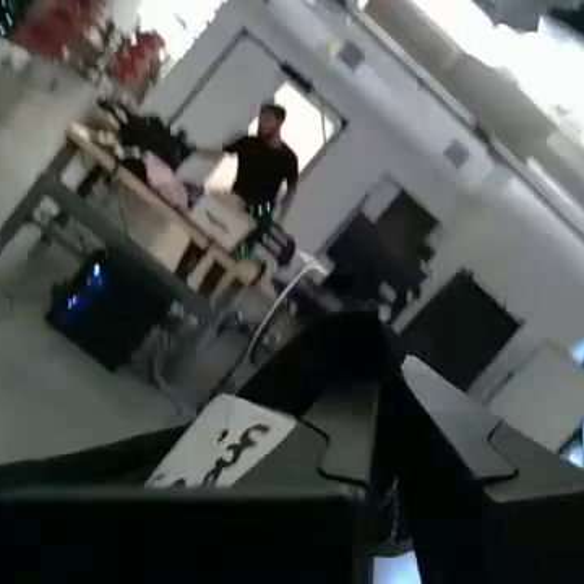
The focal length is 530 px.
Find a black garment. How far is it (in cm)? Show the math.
Pixel: (266, 167)
Endpoints: (257, 137), (270, 201)
Size in pixels = √((270 − 257)² + (201 − 137)²) = 65 px
True size ≈ 39.6 cm
Distance = focal length × true size / size in pixels = 530 × 39.6 / 65 = 322.9 cm
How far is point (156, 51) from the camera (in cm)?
356.2
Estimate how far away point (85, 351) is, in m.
2.747
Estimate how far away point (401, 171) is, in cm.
378.9
